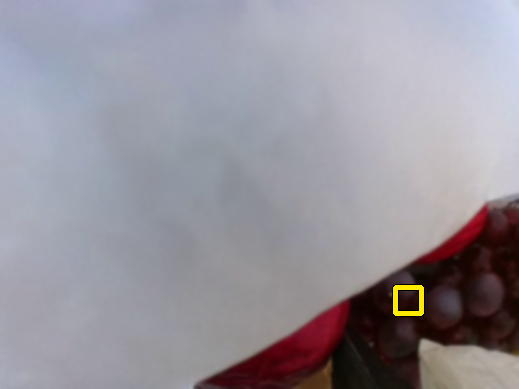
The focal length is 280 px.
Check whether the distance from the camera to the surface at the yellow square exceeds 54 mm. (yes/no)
yes

